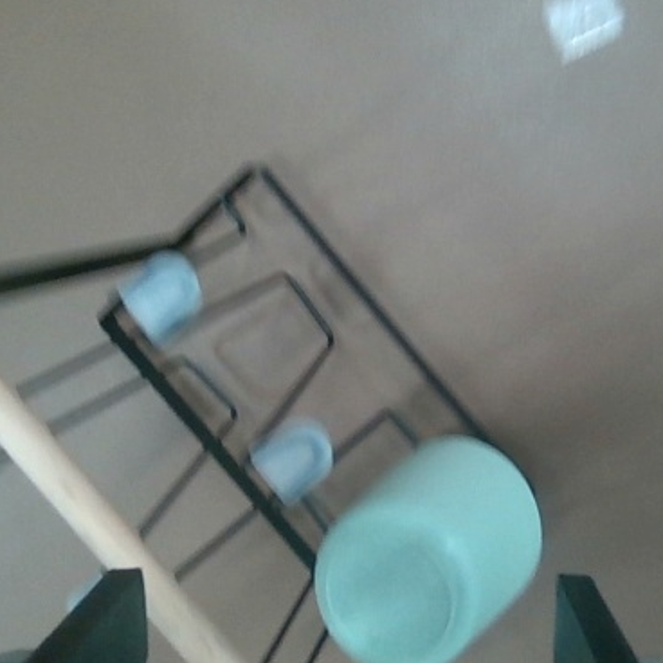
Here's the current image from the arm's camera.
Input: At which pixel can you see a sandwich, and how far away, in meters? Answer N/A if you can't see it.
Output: N/A
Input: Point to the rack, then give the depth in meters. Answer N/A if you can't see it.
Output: (271, 290), 0.371 meters
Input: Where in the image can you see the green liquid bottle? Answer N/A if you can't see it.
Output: N/A
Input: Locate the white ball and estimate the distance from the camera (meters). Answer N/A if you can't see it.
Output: N/A
